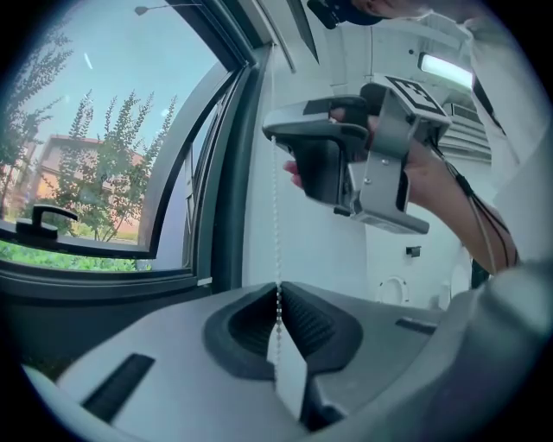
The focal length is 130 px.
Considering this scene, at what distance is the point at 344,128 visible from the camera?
0.09 metres

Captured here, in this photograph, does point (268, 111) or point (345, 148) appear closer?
point (345, 148)

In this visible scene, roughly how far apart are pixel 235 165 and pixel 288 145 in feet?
0.56

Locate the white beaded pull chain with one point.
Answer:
(276, 207)

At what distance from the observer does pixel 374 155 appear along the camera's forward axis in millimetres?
79

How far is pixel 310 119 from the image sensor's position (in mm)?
93

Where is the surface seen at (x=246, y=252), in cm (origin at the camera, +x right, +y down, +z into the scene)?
(-6.2, 6.7, 26.0)

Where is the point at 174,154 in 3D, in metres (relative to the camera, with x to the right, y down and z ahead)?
(-0.297, -0.191, 0.299)

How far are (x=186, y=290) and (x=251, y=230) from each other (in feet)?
0.54

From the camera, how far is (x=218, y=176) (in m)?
0.25

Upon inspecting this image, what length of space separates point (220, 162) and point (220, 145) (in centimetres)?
4.2

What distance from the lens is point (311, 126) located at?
9.6cm

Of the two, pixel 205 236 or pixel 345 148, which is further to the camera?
pixel 205 236

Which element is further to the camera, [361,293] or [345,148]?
[361,293]

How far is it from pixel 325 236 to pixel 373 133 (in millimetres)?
167

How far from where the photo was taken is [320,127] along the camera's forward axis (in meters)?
0.09

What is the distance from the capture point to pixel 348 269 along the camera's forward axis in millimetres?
188

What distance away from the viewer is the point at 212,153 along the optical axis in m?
0.23
